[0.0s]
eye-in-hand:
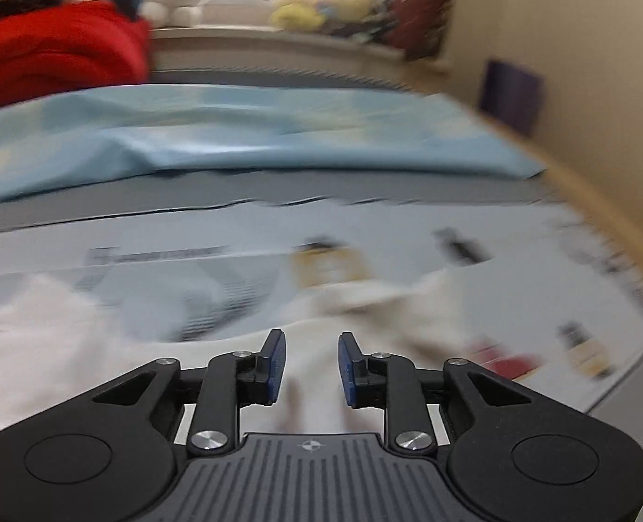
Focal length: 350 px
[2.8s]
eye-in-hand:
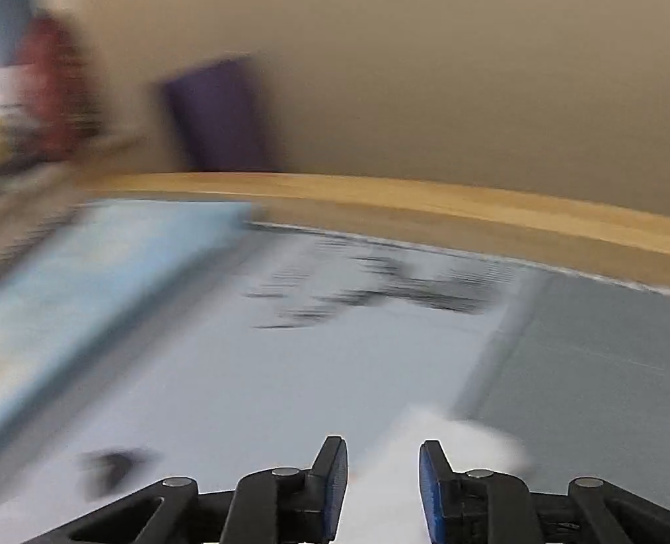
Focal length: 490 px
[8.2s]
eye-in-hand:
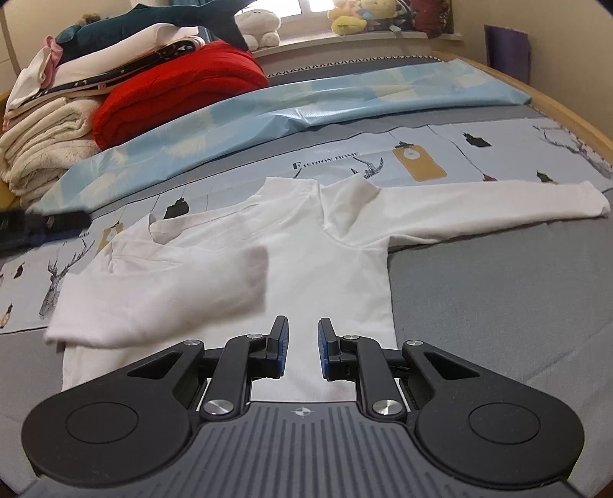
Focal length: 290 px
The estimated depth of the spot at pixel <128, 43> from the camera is 57.9 cm.
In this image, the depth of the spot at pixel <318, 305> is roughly 30.3 cm.
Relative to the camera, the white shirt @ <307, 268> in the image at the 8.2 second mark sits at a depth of 34.1 cm.
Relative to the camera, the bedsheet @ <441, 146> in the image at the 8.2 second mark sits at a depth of 47.4 cm.
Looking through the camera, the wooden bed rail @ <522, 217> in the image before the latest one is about 48.0 cm away.
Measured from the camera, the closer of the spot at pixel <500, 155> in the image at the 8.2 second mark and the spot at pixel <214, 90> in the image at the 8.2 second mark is the spot at pixel <500, 155> in the image at the 8.2 second mark.
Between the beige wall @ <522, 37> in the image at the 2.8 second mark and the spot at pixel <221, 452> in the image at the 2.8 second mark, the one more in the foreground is the spot at pixel <221, 452> in the image at the 2.8 second mark.
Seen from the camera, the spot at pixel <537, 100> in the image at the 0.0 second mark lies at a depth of 88.6 cm.
